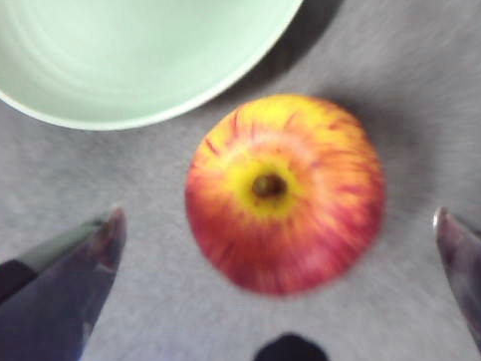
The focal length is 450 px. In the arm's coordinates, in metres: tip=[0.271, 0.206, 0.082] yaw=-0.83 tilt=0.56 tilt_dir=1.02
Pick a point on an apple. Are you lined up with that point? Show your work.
Apple: at (286, 192)
Where the gripper would land: (286, 219)
Offset right in the picture ≈ 0.000 m
Offset up in the picture ≈ 0.008 m
Picture right, in the arm's axes = (cos(yaw), sin(yaw)) = (cos(-0.83), sin(-0.83)) = (0.675, -0.738)
Picture up, in the arm's axes = (-sin(yaw), cos(yaw)) = (0.738, 0.675)
Move = offset right * picture right + offset up * picture up = 0.000 * (0.675, -0.738) + 0.008 * (0.738, 0.675) = (0.006, 0.005) m
New position = tip + move = (0.271, 0.206) + (0.006, 0.005) = (0.277, 0.211) m
Distance to move = sqrt(0.006^2 + 0.005^2) = 0.008 m
Lined up (within 0.02 m)? 0.008 < 0.02, so yes
